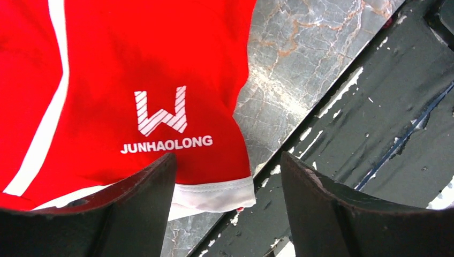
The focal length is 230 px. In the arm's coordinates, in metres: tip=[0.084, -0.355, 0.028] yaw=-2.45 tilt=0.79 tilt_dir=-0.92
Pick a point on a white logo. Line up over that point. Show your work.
White logo: at (149, 123)
Spot straight below the gripper: (227, 158)
Error right in the image ≈ -0.052 m
Error up in the image ≈ 0.022 m
Image right, in the arm's axes = (cos(yaw), sin(yaw)) = (cos(-2.45), sin(-2.45)) = (-0.770, -0.638)
Image up, in the arm's axes = (-sin(yaw), cos(yaw)) = (0.638, -0.770)
Move = error right × image right + error up × image up = -0.052 × (-0.770, -0.638) + 0.022 × (0.638, -0.770) = (0.054, 0.016) m
Target = tip + move = (0.084, -0.355) + (0.054, 0.016) = (0.138, -0.339) m
Distance to move = √(0.054² + 0.016²) = 0.056 m
Lined up to begin with (within 0.02 m)? 0.056 ≥ 0.02, so no
